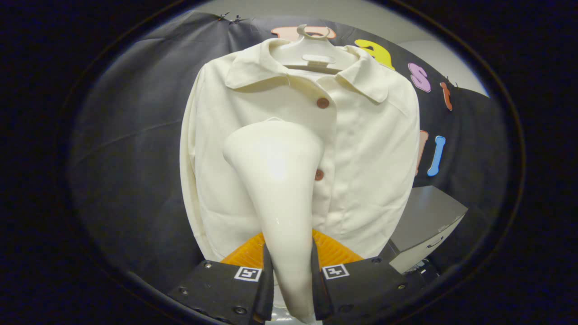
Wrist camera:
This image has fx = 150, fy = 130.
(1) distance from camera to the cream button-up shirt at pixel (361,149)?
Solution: Its depth is about 0.169 m.
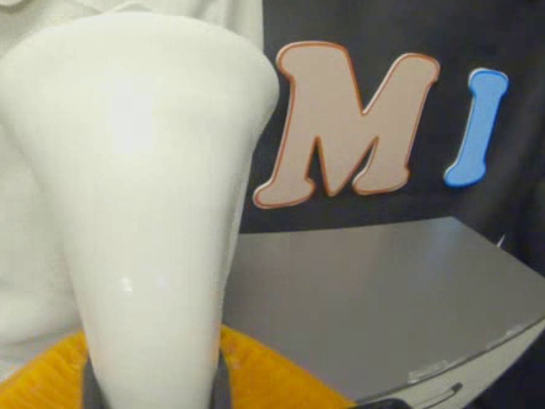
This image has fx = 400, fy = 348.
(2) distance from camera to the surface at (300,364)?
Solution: Its depth is about 0.330 m.
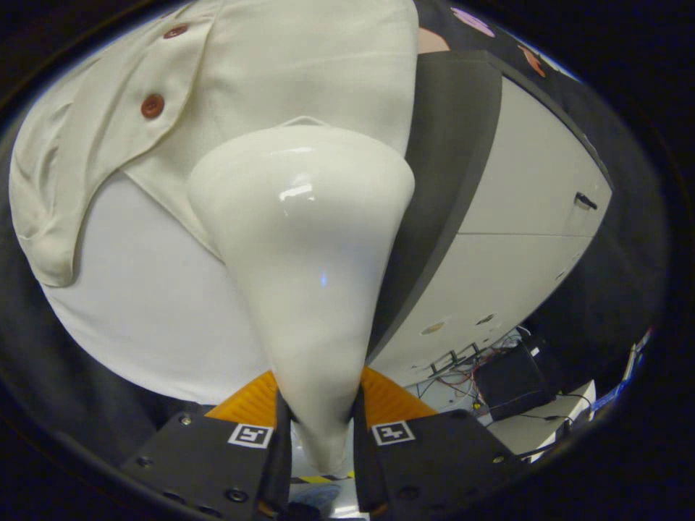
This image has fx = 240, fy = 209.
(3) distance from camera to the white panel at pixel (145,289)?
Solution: Its depth is about 0.123 m.
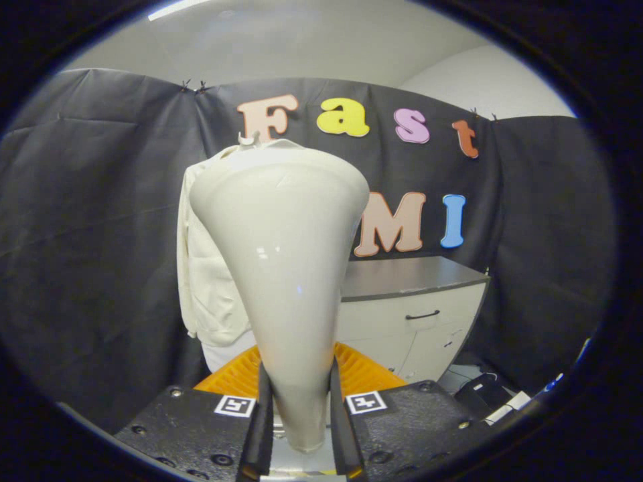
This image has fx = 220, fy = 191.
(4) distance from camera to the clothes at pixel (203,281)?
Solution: Its depth is about 0.502 m.
